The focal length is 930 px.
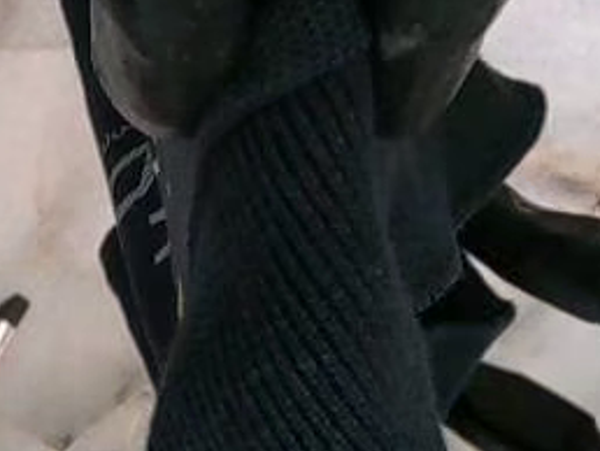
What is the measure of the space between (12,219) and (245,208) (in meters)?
0.936

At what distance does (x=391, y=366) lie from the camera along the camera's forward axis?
0.075m

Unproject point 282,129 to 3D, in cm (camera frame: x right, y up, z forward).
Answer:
(-0.1, 0.8, 7.2)

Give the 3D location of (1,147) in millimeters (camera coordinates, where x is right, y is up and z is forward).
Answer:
(-300, 78, 905)

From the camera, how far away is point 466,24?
0.241 feet

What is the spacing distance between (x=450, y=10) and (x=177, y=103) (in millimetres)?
24

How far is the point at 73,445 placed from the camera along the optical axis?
1.187 metres

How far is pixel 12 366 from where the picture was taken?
108.5 centimetres

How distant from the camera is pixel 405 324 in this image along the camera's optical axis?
3.02 inches

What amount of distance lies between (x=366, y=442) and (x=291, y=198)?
0.020 metres

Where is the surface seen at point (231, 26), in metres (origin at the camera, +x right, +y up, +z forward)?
(-0.005, 0.016, 0.072)

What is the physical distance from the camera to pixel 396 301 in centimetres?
7.6

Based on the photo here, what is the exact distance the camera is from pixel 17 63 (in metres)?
0.854

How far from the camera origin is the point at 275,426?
0.233ft

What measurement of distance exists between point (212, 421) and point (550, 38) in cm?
90.5

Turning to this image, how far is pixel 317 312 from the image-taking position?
72 millimetres
